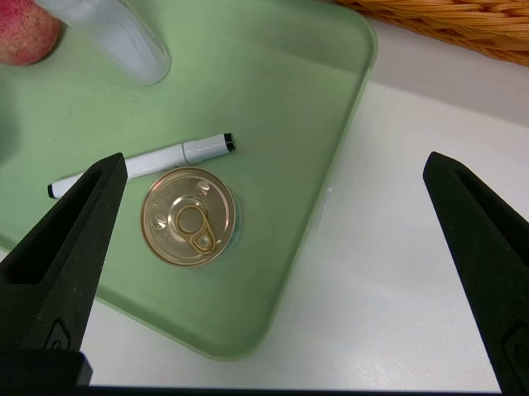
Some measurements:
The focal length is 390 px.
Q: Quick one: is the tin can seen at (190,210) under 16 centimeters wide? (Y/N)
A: Y
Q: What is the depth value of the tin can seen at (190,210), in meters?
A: 0.260 meters
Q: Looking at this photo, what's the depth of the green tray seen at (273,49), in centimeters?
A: 30.4 centimeters
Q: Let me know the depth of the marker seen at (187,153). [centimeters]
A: 28.6 centimeters
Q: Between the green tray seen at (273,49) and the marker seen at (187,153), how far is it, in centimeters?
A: 10.6 centimeters
